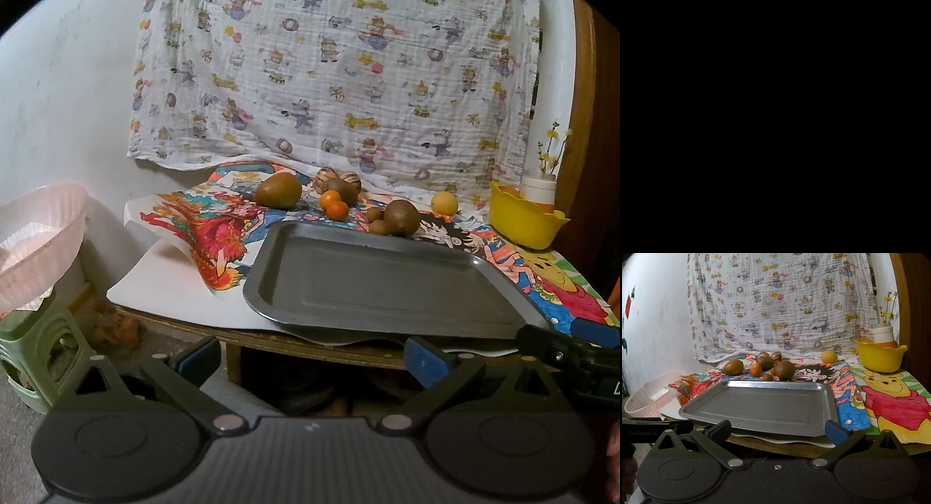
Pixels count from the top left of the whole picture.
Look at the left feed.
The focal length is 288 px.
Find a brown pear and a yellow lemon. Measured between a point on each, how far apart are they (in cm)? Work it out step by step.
Brown pear: at (279, 190), depth ≈ 40.3 cm
Yellow lemon: at (445, 203), depth ≈ 53.1 cm
Difference in the image plane ≈ 31.9 cm
Depth difference = 53.1 - 40.3 = 12.8 cm
Total distance = sqrt(difference in the image plane^2 + depth difference^2) = sqrt(31.9^2 + 12.8^2) = 34.4 cm
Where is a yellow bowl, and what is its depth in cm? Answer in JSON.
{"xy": [522, 221], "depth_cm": 45.9}
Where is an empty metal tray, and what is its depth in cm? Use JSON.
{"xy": [387, 286], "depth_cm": 27.8}
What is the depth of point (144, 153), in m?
0.595
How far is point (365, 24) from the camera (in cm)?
42.9
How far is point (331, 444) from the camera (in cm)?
5.1
